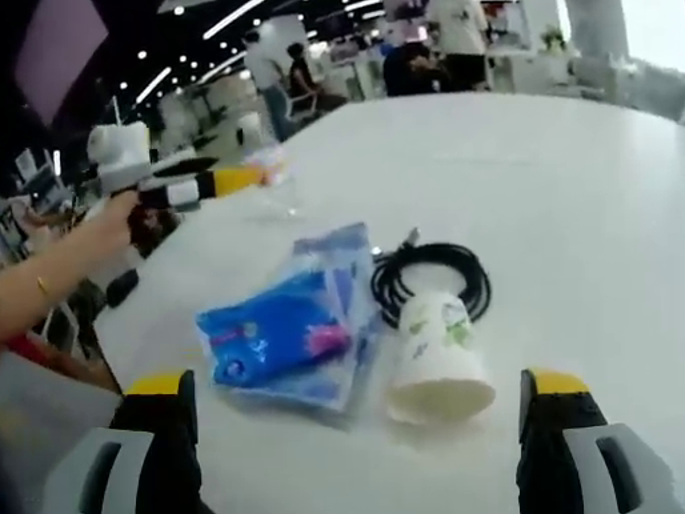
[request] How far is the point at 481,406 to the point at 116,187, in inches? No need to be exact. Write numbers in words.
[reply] fifteen inches
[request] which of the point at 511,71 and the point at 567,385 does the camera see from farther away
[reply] the point at 511,71
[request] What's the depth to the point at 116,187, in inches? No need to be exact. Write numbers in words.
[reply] nine inches
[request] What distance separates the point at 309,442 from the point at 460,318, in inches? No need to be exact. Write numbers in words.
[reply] six inches
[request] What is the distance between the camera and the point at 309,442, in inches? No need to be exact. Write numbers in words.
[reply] seven inches
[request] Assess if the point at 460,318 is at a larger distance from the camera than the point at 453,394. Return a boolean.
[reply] true
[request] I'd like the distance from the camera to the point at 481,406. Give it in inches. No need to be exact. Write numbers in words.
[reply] six inches
